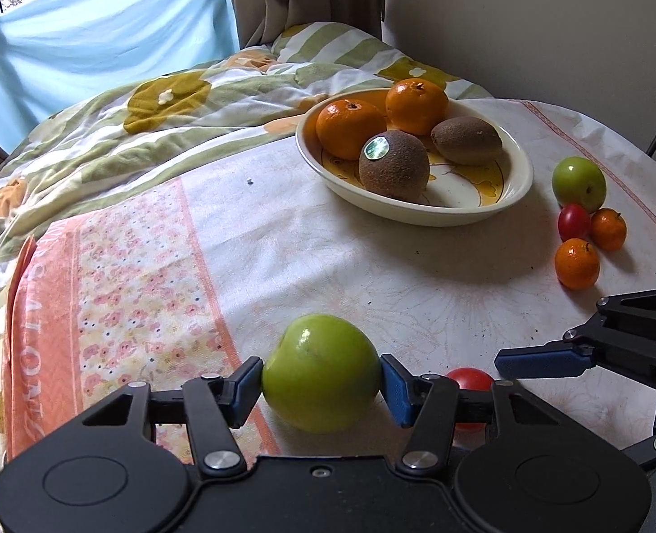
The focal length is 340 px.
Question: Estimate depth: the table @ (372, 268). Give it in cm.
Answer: Close to 21.4 cm.

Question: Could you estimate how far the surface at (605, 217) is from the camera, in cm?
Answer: The surface at (605, 217) sits about 21.3 cm away.

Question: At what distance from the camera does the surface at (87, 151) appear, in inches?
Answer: Approximately 26.3 in.

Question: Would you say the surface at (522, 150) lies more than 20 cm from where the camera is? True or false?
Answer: True

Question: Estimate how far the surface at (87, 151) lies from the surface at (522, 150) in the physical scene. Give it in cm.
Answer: 91.9 cm or so.

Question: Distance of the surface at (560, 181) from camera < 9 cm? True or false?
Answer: False

